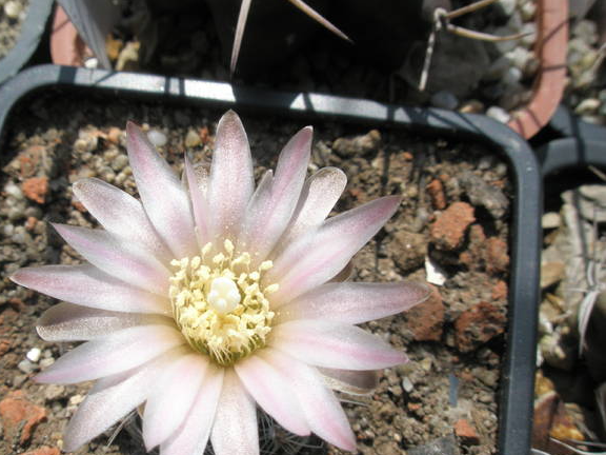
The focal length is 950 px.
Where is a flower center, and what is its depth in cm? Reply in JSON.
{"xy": [221, 302], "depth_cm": 10.9}
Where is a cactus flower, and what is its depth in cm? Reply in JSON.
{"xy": [218, 307], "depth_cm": 11.0}
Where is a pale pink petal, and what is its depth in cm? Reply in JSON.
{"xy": [91, 290], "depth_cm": 10.3}
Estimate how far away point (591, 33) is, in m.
0.166
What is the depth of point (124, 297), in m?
0.106
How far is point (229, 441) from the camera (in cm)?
9.8
